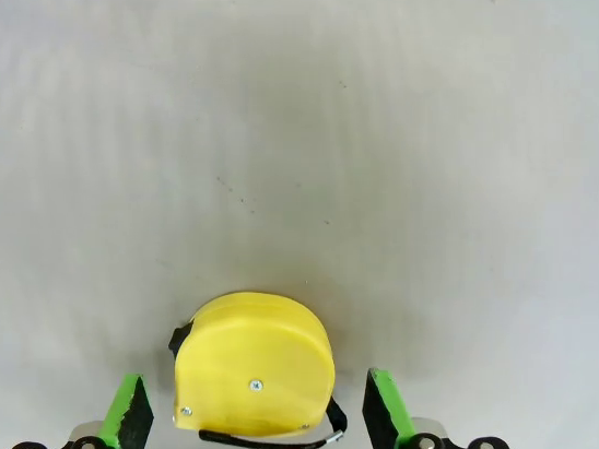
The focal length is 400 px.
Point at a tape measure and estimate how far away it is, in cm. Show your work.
Position in the image: (256, 366)
Edges: (174, 379), (334, 367)
Size in pixels = √((334 − 174)² + (379 − 367)²) = 160 px
True size ≈ 5.6 cm
Depth = focal length × true size ÷ size in pixels = 400 × 5.6 ÷ 160 = 14.0 cm
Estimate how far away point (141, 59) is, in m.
0.11
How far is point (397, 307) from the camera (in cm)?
14.5
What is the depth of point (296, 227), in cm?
13.3
